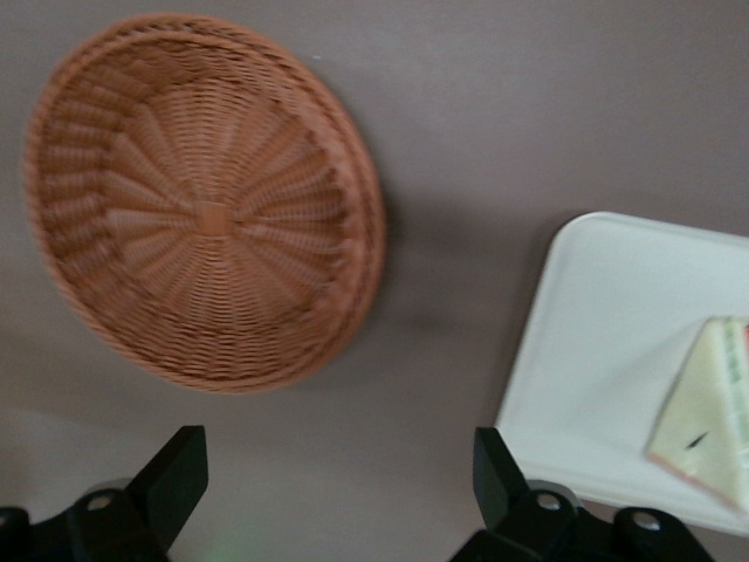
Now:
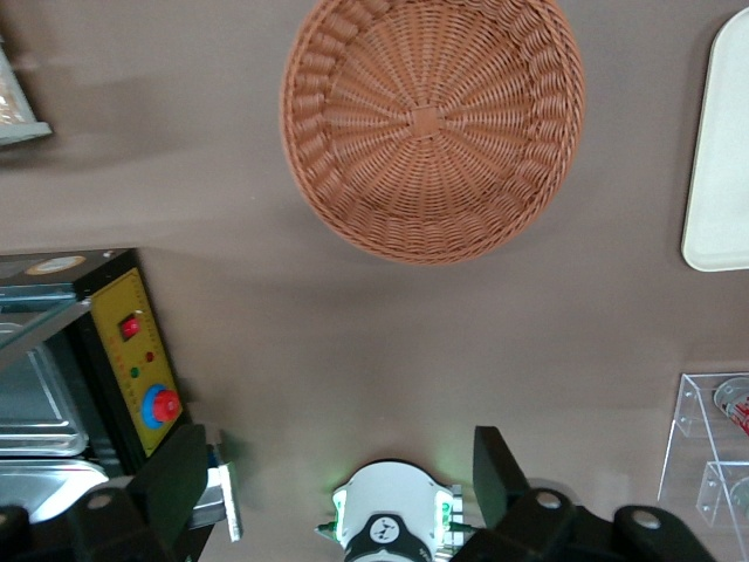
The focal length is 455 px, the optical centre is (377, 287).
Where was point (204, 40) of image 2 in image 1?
out of view
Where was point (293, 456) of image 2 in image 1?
hidden
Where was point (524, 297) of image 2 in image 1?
[312, 446]
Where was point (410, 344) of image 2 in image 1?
hidden
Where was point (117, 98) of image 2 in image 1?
out of view
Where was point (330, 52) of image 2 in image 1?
[105, 107]
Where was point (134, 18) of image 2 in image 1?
out of view
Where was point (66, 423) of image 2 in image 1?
out of view
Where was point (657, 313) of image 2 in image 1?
[457, 505]
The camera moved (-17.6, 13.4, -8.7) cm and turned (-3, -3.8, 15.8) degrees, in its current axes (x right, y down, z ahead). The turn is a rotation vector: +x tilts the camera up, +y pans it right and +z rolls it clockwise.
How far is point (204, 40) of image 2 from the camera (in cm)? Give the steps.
Match in image 1: out of view, so can't triangulate
Estimated depth ≈ 47.8 cm
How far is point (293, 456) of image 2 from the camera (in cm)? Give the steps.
Match in image 1: hidden, so can't triangulate
Estimated depth ≈ 70.9 cm
